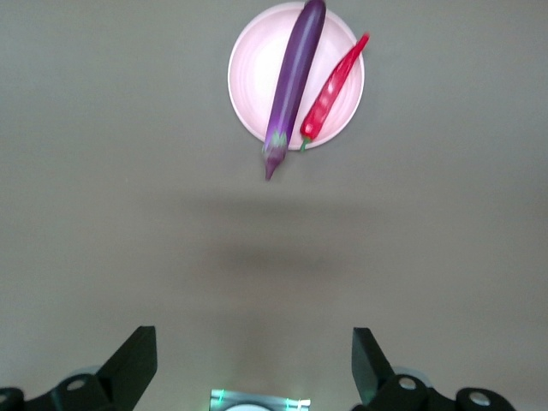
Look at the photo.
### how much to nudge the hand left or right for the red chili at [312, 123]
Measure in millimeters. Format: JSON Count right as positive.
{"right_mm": 63}

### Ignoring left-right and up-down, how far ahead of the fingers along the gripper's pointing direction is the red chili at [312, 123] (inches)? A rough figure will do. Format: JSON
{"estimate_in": 13}

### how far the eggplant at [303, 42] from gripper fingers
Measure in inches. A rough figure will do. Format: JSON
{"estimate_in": 16}

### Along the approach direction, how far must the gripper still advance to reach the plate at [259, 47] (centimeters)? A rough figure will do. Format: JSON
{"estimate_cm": 35}

